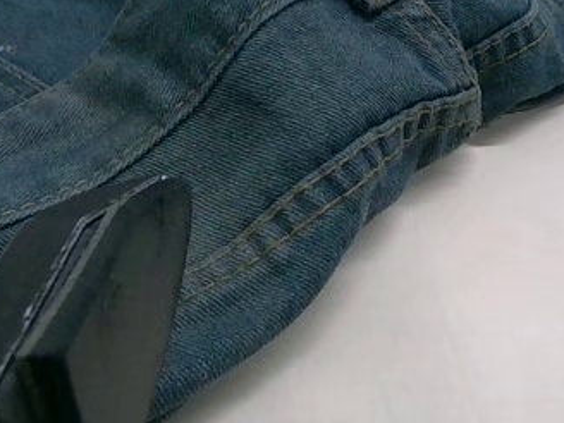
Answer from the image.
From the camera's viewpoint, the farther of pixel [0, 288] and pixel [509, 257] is pixel [509, 257].
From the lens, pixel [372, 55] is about 177 mm away.
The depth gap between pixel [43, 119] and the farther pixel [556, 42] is 37 mm.
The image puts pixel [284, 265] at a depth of 158 mm.
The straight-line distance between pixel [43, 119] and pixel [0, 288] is 124 mm.
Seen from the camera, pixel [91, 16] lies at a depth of 224 mm.
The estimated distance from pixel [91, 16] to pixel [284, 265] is 118 mm.
